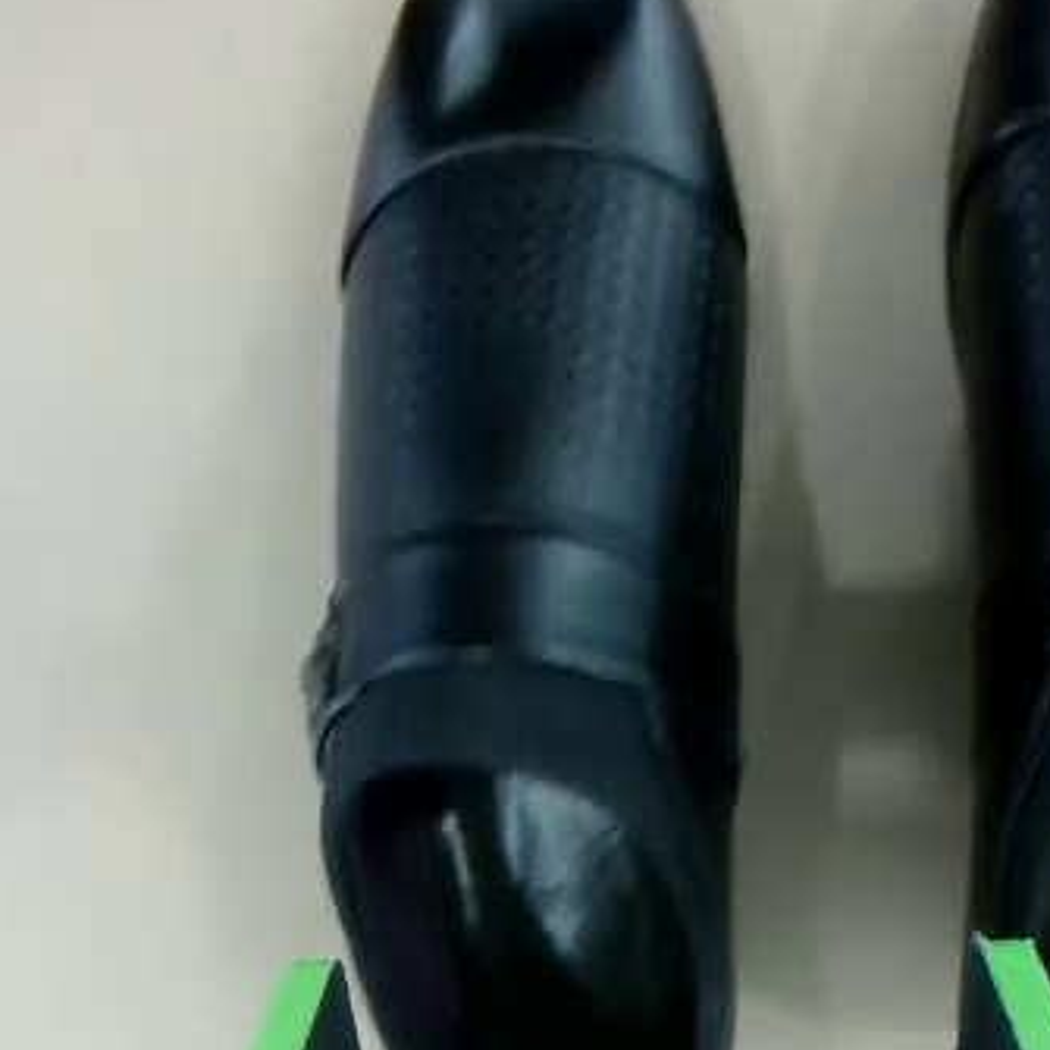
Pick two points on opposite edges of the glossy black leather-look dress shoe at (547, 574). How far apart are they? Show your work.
Real size ≈ 7.0 cm
Opposite edges: (341, 572), (736, 577)
Size in the image = √((736 − 341)² + (577 − 572)²) = 395 px
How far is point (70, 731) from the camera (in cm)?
28.6
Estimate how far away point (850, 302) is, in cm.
23.4
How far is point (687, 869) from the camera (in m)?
0.175
